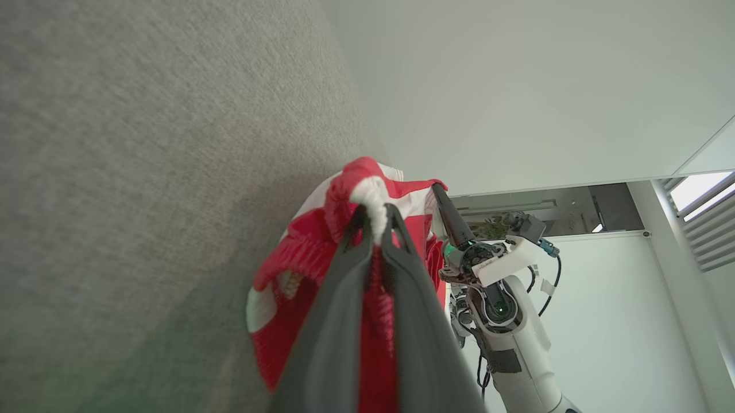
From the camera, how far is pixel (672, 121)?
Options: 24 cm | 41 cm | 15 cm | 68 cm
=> 68 cm
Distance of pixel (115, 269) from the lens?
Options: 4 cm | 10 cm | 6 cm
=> 6 cm
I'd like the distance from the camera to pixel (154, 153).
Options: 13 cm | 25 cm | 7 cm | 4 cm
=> 7 cm
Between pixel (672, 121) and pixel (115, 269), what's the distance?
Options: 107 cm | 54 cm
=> 107 cm
